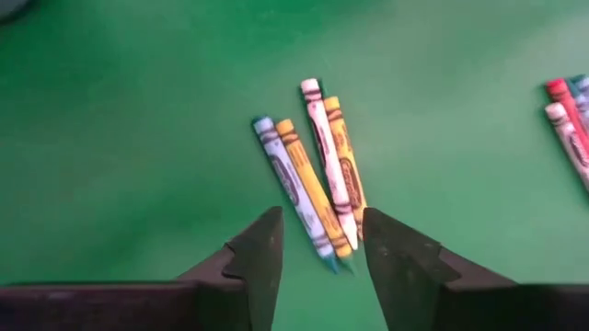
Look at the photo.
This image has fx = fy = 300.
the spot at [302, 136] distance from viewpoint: 15.7 cm
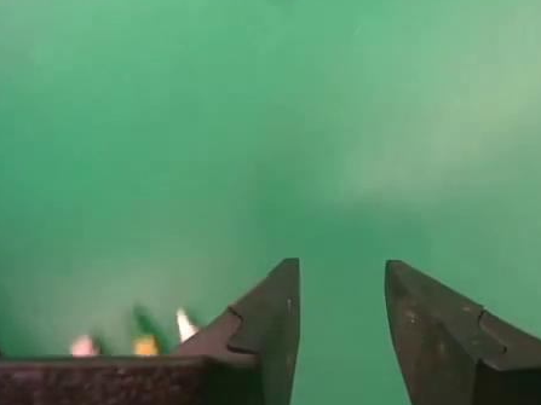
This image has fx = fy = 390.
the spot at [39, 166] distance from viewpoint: 17.2 cm
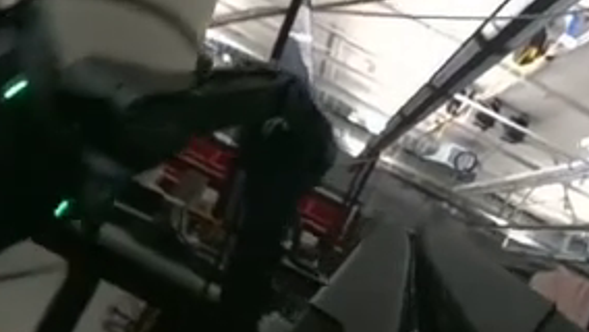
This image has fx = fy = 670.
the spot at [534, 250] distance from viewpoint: 470.7 cm
